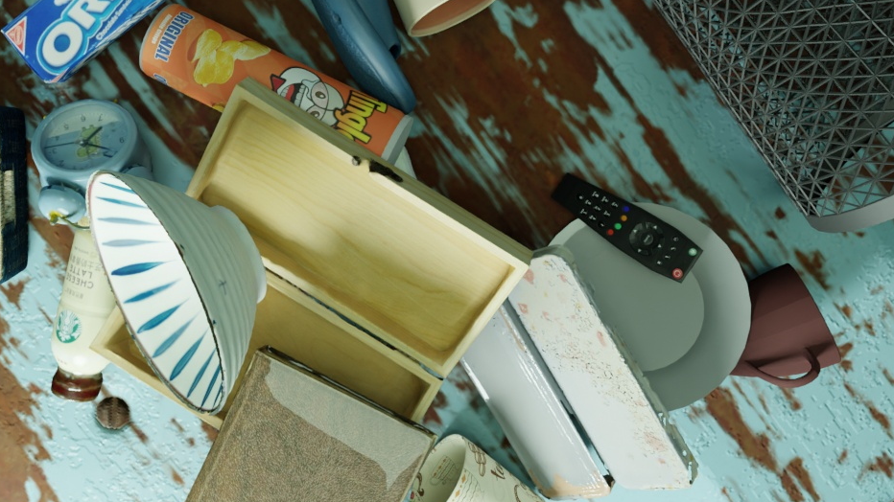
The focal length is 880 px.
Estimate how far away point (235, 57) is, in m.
0.659
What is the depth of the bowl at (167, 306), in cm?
59.6
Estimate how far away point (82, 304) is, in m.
0.702
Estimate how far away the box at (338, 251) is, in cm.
67.6
